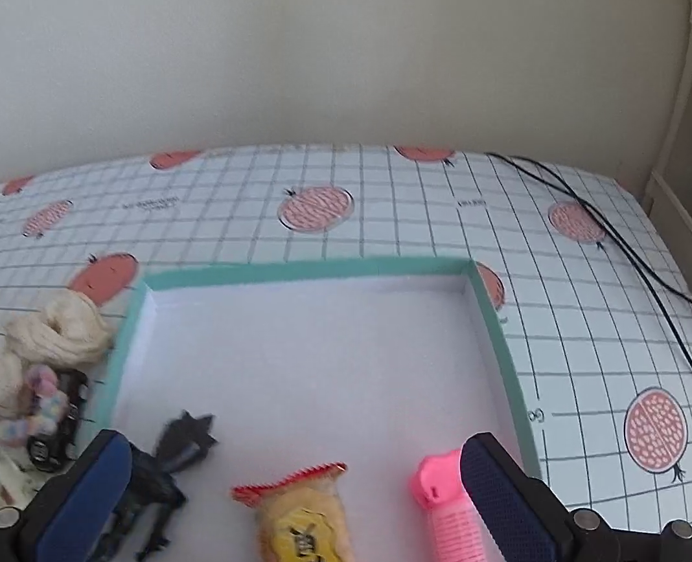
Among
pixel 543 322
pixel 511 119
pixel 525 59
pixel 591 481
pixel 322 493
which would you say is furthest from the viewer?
pixel 511 119

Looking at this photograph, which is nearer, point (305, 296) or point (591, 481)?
point (591, 481)

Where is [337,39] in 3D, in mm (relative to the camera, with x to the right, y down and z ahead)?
(0, -279, 398)

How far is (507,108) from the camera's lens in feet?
1.428

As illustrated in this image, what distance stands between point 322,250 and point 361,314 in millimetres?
74

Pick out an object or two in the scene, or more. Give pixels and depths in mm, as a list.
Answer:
- teal-rimmed tray [305,272]: 262 mm

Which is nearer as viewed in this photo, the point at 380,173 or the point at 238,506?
the point at 238,506

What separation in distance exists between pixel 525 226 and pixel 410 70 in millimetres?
227

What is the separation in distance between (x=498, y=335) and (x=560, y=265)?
132 mm

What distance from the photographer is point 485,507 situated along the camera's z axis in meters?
0.085

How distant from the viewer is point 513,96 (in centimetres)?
42.4

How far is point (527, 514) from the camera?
68 mm

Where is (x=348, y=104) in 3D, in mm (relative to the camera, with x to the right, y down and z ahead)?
(8, -215, 454)

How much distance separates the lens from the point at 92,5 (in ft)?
1.117

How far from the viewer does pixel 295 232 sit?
0.327 m

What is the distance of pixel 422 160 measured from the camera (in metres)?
0.406

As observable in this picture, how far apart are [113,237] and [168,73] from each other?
24.3 centimetres

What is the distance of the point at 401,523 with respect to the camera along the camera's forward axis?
16.9 centimetres
